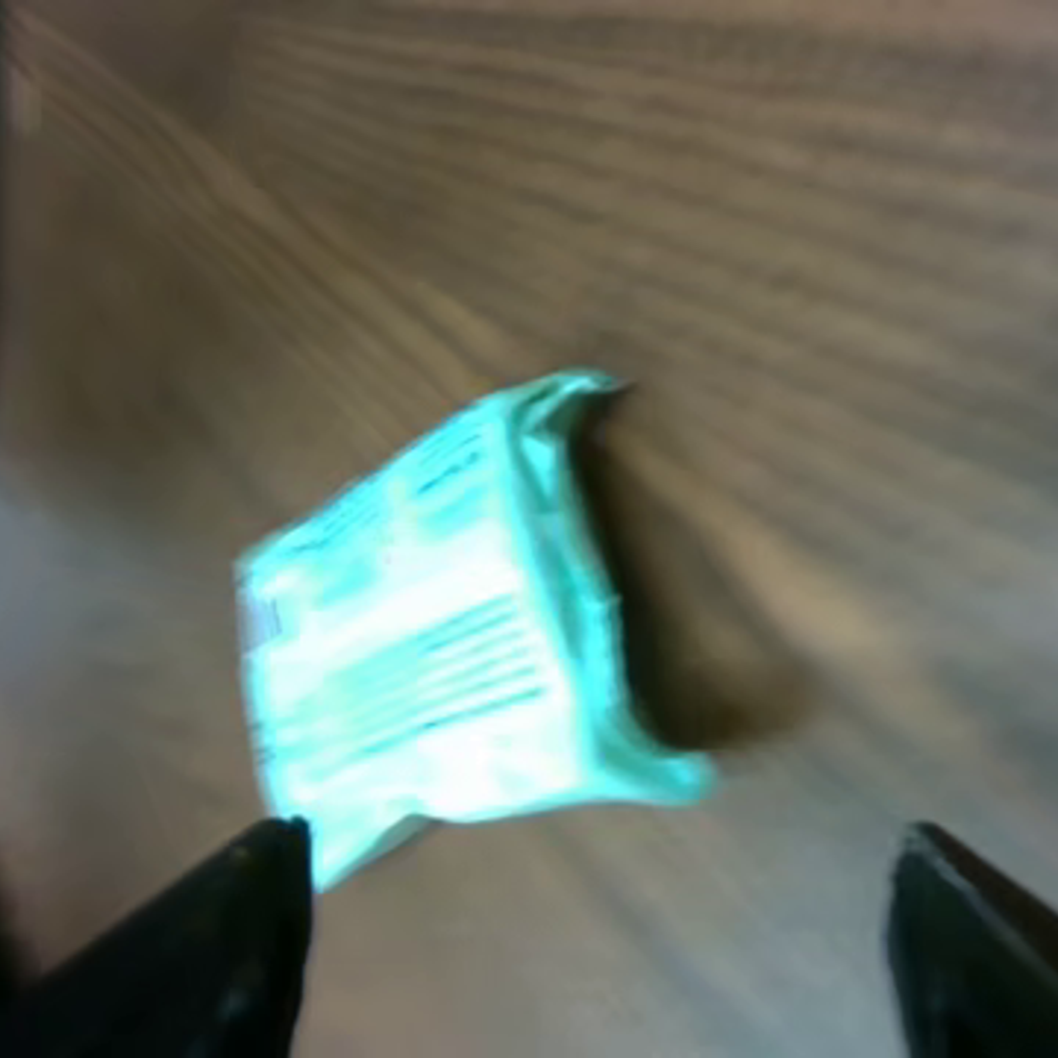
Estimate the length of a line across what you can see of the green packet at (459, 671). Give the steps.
Actual size ≈ 6.7 cm
Opposite edges: (405, 450), (496, 818)
Size in pixels = √((496 − 405)² + (818 − 450)²) = 379 px
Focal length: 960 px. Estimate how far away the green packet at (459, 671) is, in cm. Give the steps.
Distance = focal length × actual size / size in pixels = 960 × 6.7 / 379 = 17.0 cm
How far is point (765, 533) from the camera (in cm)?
15.1
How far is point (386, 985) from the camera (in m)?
0.228
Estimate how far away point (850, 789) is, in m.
0.143
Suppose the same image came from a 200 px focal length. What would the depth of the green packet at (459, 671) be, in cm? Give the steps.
Distance = focal length × actual size / size in pixels = 200 × 6.7 / 379 = 3.5 cm
